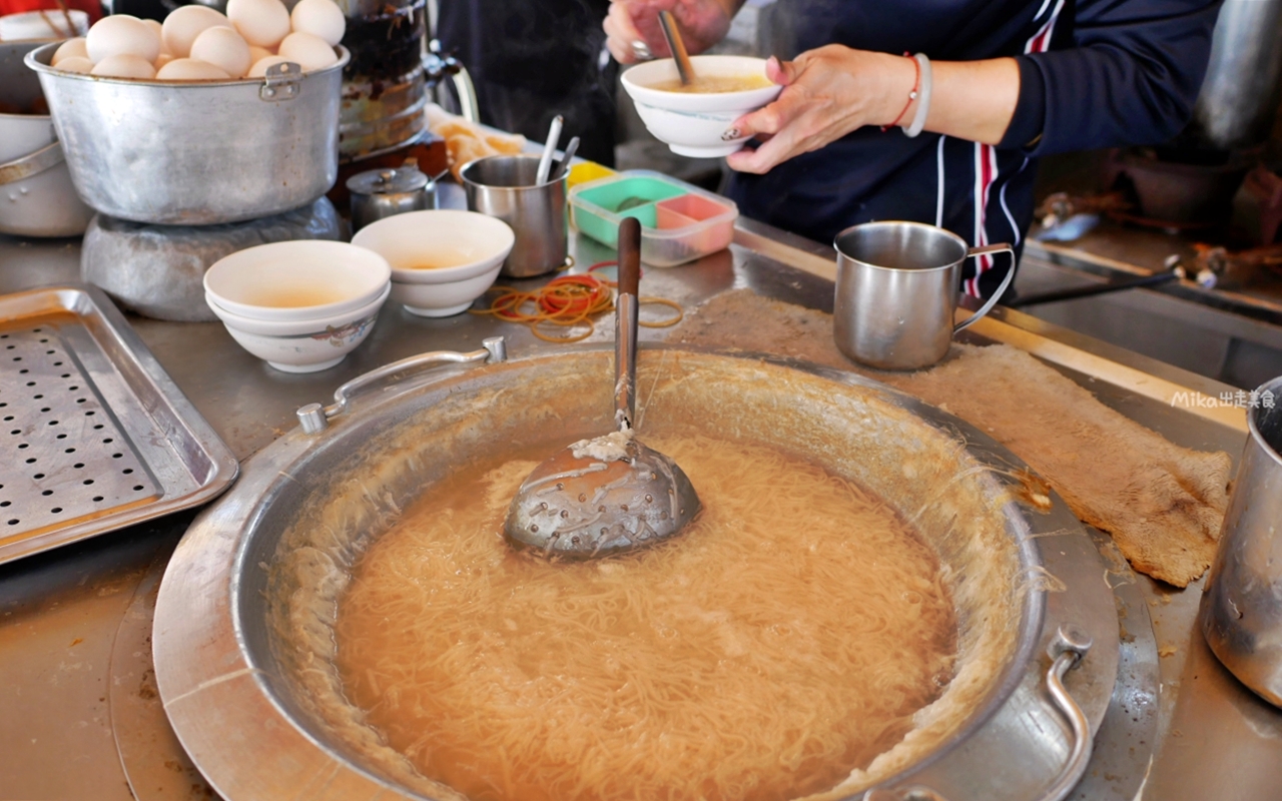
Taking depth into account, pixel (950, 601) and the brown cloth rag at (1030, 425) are 14.1 cm apart.
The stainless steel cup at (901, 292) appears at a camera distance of 71.4 cm.
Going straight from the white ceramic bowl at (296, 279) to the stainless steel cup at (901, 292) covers 39.7 cm.
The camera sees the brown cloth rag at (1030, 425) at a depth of 69.0 cm.
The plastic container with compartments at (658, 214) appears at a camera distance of 94.3 cm.
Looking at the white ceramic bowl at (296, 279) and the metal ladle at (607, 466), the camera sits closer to the metal ladle.
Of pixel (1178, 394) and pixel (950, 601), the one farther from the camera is pixel (1178, 394).
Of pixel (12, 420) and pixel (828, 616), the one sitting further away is pixel (12, 420).
